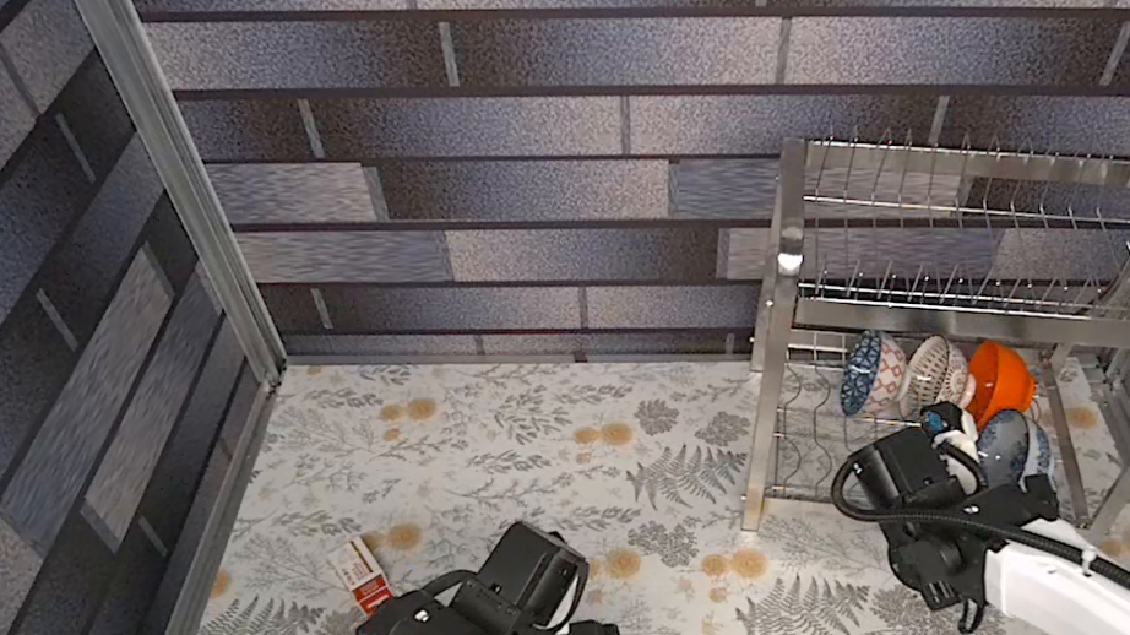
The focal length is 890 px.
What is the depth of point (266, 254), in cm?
113.2
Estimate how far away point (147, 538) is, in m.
0.99
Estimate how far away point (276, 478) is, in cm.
111.0
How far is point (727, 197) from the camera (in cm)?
108.2
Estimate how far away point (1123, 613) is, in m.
0.53
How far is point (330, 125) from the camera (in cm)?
100.6
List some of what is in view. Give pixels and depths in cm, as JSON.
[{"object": "blue dotted pattern bowl", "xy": [865, 353], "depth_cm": 115.9}]
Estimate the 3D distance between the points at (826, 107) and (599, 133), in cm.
25.7
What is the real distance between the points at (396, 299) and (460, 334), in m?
0.10
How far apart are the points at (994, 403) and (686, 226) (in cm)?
43.5
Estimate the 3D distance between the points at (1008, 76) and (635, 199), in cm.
43.7
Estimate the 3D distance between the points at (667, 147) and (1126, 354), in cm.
70.9
